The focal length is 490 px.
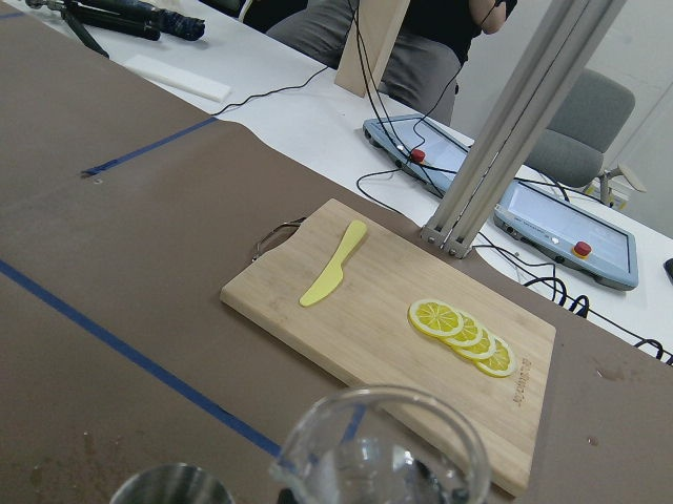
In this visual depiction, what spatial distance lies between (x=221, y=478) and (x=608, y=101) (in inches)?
78.53

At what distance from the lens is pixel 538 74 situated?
512 millimetres

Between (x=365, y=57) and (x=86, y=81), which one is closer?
(x=86, y=81)

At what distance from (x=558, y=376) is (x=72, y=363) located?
500mm

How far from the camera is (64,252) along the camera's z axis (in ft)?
1.55

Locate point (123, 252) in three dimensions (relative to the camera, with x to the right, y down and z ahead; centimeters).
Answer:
(-21.9, 0.2, 49.7)

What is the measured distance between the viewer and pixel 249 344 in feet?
1.51

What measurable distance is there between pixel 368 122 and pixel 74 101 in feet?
2.04

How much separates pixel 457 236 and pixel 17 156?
0.54m

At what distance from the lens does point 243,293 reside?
1.577 ft

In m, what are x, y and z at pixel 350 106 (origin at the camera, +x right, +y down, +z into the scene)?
(0.032, -0.358, 1.209)

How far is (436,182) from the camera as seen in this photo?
0.98 m

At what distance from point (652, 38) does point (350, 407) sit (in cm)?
239.3

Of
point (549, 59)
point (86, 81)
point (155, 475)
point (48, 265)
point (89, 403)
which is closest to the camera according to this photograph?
point (155, 475)

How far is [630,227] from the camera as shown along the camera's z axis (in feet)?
3.88

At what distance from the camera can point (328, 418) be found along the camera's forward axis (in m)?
0.21

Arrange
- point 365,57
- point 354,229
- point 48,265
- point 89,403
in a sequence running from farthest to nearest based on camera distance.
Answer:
point 365,57, point 354,229, point 48,265, point 89,403

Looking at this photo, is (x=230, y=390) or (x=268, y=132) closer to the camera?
(x=230, y=390)

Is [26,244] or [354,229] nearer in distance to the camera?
[26,244]

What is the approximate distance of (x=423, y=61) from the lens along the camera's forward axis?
1.44 metres

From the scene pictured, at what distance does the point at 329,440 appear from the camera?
18.9cm

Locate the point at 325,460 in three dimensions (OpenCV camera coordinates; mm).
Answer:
(-4, 75, 173)

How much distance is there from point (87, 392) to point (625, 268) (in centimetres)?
95.9
